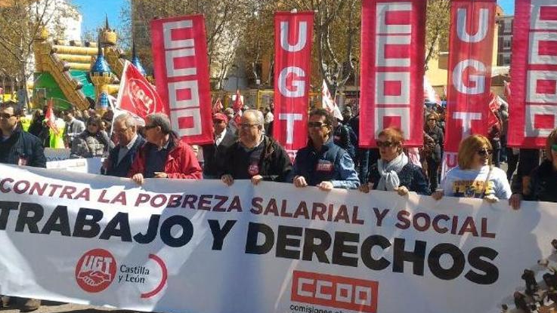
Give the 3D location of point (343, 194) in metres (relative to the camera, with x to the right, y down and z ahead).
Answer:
(0.46, 0.27, 4.51)

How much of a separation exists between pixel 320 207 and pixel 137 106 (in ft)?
15.7

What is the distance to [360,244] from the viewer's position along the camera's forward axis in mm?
4380

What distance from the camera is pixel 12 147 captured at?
227 inches

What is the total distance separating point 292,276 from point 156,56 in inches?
124

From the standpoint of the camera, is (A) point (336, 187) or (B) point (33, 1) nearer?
(A) point (336, 187)

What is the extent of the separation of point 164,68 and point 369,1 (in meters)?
2.23

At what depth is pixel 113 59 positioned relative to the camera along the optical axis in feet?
133

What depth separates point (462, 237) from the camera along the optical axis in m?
4.17

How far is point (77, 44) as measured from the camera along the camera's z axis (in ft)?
165

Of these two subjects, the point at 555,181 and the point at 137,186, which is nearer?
the point at 555,181

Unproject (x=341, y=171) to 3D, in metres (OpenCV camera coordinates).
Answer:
(0.48, 0.12, 4.96)

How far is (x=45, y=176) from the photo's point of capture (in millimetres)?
5177

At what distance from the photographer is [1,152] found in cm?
578

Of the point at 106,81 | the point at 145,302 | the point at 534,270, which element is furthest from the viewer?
the point at 106,81

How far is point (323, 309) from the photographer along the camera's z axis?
14.4 ft

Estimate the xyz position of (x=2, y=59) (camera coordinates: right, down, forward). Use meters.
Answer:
(-21.03, -7.37, 49.28)

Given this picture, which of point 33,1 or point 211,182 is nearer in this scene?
point 211,182

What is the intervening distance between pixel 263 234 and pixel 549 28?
2.83 meters

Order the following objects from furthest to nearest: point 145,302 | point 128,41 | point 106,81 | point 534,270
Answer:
point 128,41 → point 106,81 → point 145,302 → point 534,270

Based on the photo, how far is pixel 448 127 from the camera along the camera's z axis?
18.8 feet

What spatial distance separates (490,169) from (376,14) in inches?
76.1

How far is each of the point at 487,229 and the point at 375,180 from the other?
2.90 feet
